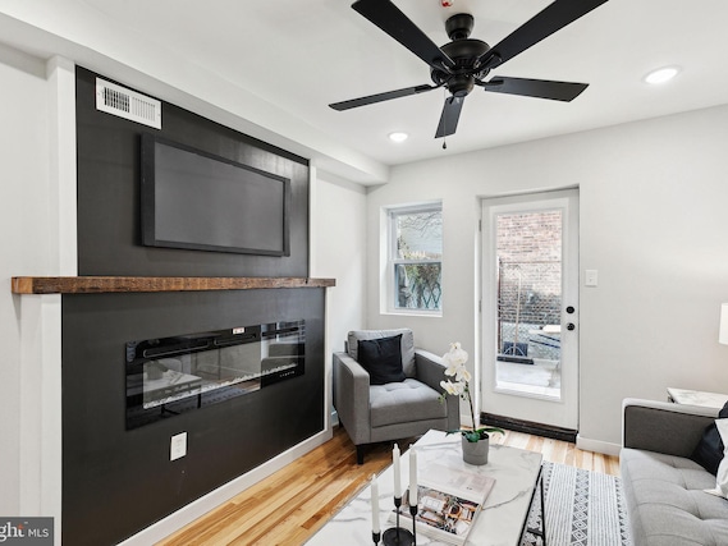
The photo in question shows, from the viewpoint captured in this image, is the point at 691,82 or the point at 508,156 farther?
the point at 508,156

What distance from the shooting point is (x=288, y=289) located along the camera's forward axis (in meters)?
2.78

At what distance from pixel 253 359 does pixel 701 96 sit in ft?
10.9

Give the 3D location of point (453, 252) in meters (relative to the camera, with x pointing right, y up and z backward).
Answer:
(0.84, 0.19, -3.45)

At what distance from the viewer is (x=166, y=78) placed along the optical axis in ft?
6.20

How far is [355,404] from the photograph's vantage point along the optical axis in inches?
104

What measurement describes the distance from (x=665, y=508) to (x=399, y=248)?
2933 mm

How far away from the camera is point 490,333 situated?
3.39 meters

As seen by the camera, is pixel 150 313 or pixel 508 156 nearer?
pixel 150 313

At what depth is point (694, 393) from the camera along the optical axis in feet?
7.63

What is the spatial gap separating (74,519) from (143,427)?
41 cm

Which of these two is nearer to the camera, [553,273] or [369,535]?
[369,535]

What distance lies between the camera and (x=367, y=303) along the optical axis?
393cm

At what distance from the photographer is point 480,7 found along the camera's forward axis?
1554mm

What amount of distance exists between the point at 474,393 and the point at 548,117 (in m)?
2.33

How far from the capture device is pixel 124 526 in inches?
72.1

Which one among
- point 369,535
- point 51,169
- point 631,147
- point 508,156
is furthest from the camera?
point 508,156

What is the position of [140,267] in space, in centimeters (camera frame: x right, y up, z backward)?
(-115, 3, -195)

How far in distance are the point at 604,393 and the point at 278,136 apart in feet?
9.96

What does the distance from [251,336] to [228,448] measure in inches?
26.9

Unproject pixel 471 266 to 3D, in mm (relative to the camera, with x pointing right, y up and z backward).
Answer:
(977, 57, -3355)

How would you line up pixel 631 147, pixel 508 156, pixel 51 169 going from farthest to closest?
pixel 508 156 > pixel 631 147 > pixel 51 169

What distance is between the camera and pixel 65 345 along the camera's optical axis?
1.64 metres
